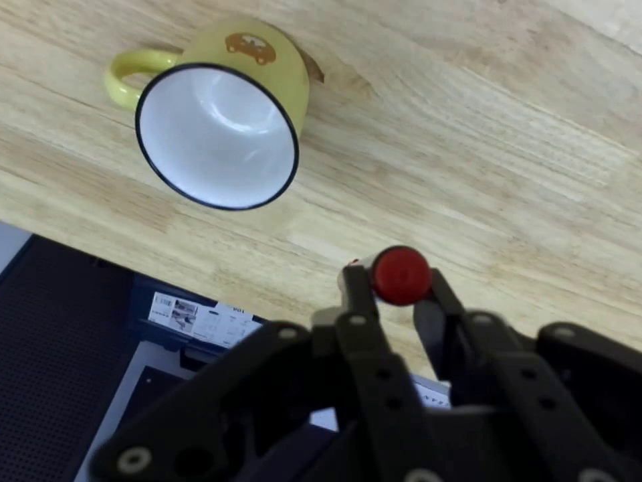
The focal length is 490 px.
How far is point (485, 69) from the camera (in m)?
0.32
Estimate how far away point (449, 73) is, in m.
0.33
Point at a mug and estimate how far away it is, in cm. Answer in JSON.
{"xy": [219, 109], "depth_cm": 35.5}
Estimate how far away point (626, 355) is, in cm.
11.1
